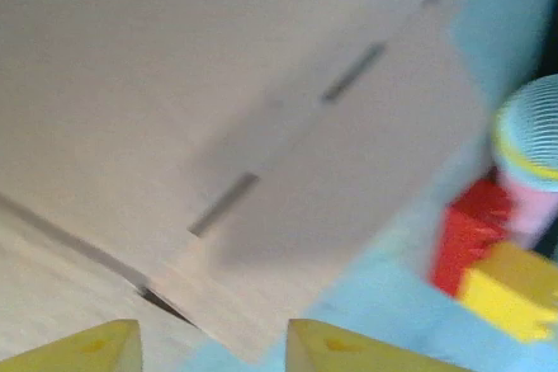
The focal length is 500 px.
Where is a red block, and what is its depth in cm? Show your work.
Location: (477, 216)
Opposite edges: (431, 275), (503, 191)
Span in pixels = √((503 - 431)² + (275 - 191)²) = 111 px
Actual span ≈ 6.0 cm
Depth = focal length · actual span / span in pixels = 500 · 6.0 / 111 = 27.0 cm
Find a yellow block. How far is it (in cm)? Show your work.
Location: (514, 288)
Opposite edges: (496, 325), (538, 254)
Span in pixels = √((538 - 496)² + (325 - 254)²) = 82 px
Actual span ≈ 4.3 cm
Depth = focal length · actual span / span in pixels = 500 · 4.3 / 82 = 26.2 cm
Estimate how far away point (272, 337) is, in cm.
19.2
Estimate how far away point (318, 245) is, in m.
0.184
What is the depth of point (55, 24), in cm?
8.5
